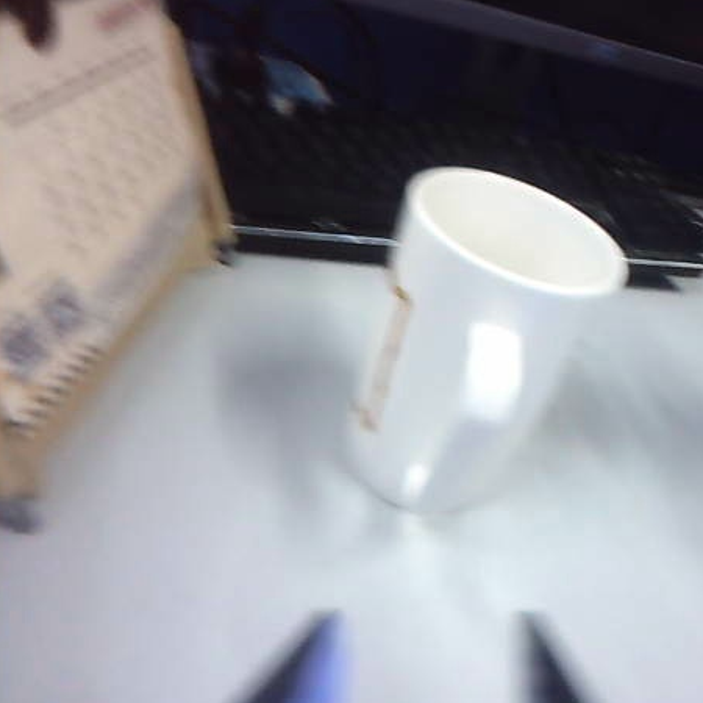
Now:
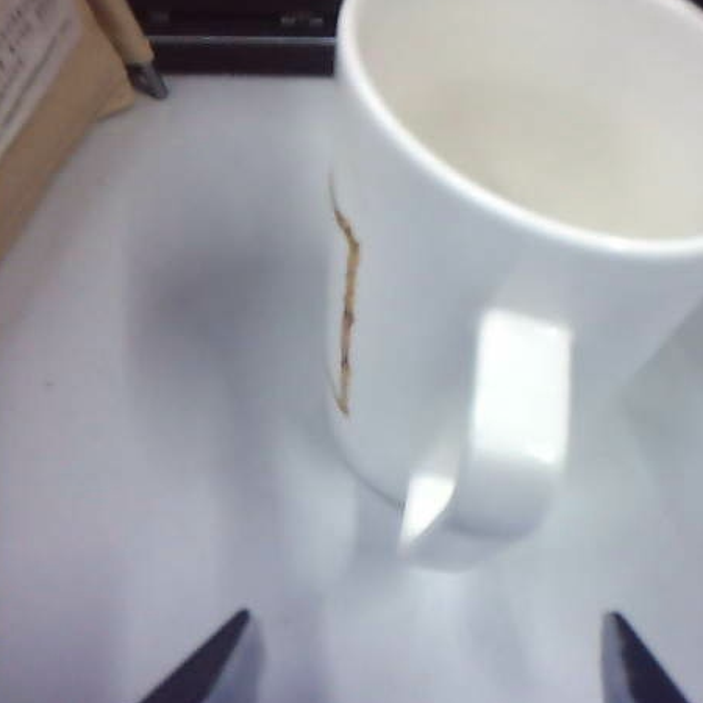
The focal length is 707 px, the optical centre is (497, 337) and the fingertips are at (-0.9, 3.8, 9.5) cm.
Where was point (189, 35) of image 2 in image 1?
[258, 227]
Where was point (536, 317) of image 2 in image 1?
[503, 327]
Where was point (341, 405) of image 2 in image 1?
[369, 425]
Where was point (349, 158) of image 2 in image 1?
[412, 256]
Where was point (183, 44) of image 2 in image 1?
[252, 232]
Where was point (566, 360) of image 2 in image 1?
[517, 347]
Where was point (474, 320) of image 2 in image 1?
[469, 329]
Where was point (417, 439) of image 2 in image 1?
[425, 428]
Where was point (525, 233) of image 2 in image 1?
[500, 279]
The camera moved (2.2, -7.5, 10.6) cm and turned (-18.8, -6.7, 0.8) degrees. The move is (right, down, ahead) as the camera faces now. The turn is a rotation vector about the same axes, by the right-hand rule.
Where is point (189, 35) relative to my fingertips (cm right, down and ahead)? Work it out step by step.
Same point in image 1: (258, 227)
Lens distortion: small
Without the rotation = (258, 227) rotated by (18.8, 6.7, -0.8) degrees = (323, -22)
Disparity in x = 323 − 189 = 134 px
Pixels from centre = 323 − 497 = -174 px
Depth = (focal length × move right − pixels from centre × move ahead) / disparity = (707 × 2.2 − (-174) × 10.6) / 134 = (1555.4 − (-1844.4)) / 134 = 3399.8 / 134 = 25.4 cm
Right of the camera = (x − centre x) × depth / focal length = (189 − 497) × 25.4 / 707 = -11.1 cm
Down from the camera = (y − centre y) × depth / focal length = (35 − 337) × 25.4 / 707 = -10.8 cm
From the fingertips = (right, down, depth) − fingertips = (-11.1, -10.8, 25.4) − (-0.9, 3.8, 9.5) = (-10.2, -14.6, 15.9) cm
Between the fingers? no
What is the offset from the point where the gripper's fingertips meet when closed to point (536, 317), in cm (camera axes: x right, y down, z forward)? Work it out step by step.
Same point in image 1: (503, 327)
Lens distortion: small
Without the rotation = (503, 327) rotated by (18.8, 6.7, -0.8) degrees = (588, 83)
Disparity in y = 83 − 317 = -234 px
Pixels from centre = 83 − 337 = -254 px
Depth = (focal length × move down − pixels from centre × move ahead) / disparity = (707 × (-7.5) − (-254) × 10.6) / (-234) = (-5302.5 − (-2692.4)) / (-234) = -2610.1 / (-234) = 11.2 cm
Right of the camera = (x − centre x) × depth / focal length = (536 − 497) × 11.2 / 707 = 0.6 cm
Down from the camera = (y − centre y) × depth / focal length = (317 − 337) × 11.2 / 707 = -0.3 cm
From the fingertips = (right, down, depth) − fingertips = (0.6, -0.3, 11.2) − (-0.9, 3.8, 9.5) = (1.5, -4.1, 1.7) cm
Between the fingers? no
